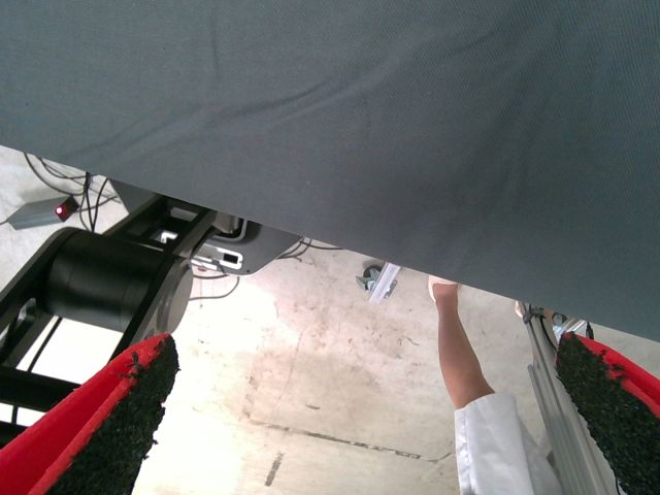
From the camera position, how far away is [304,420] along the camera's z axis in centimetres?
217.3

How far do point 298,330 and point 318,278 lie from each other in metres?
0.32

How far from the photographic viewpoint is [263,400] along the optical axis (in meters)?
2.08

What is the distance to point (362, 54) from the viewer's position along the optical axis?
0.596 feet

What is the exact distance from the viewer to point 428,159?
0.692ft

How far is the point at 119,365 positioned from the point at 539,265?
0.790 feet

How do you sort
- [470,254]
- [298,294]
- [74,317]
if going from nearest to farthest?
[470,254] < [74,317] < [298,294]

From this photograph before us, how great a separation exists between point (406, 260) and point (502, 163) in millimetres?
81

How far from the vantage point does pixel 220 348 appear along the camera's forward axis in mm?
1823

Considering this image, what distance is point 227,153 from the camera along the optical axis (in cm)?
21.9

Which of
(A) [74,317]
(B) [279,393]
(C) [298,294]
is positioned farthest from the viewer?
(B) [279,393]

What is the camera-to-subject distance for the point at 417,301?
1540mm

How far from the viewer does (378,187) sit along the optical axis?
22.4 cm

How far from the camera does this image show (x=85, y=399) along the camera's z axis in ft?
0.23

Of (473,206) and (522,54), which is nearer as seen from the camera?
(522,54)

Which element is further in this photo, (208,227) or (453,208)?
(208,227)

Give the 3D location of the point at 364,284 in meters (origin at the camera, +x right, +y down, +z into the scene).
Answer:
(0.113, 0.105, 1.451)

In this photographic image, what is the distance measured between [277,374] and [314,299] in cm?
56.2

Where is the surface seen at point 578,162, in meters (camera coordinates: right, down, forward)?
(0.127, -0.048, 0.204)

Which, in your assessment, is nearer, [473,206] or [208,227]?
[473,206]

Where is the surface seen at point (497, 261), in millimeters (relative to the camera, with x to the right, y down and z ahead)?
(103, 4, 249)

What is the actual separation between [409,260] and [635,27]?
0.15 meters

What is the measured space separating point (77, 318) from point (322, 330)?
4.070 feet
